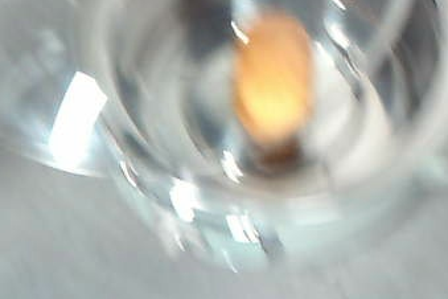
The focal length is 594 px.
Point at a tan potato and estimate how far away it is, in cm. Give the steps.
Pixel: (272, 78)
Opposite edges: (272, 12), (272, 149)
Size in the image = 149 - 12 = 137 px
Real size ~ 9.2 cm
Depth = focal length * real size / size in the image = 594 * 9.2 / 137 = 39.9 cm
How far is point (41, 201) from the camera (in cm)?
47.1
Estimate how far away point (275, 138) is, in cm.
40.4
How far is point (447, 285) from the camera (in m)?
0.452
